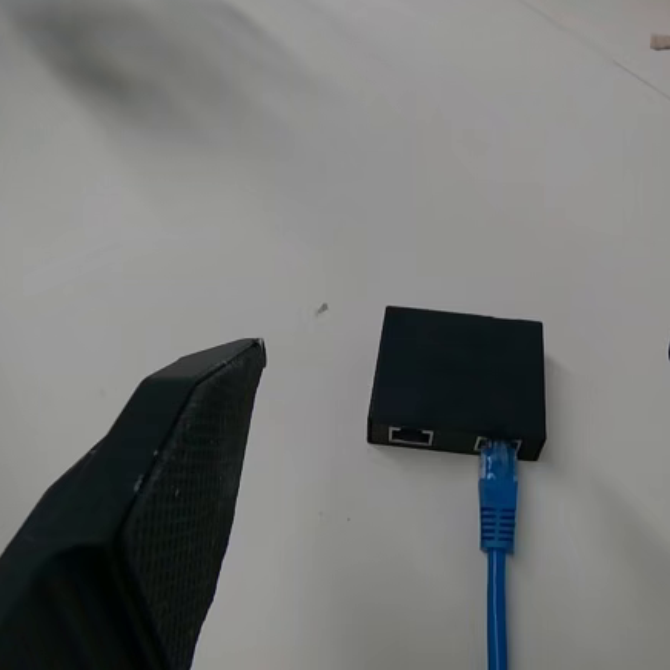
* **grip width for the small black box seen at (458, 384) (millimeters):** 53
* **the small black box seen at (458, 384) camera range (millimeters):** 191
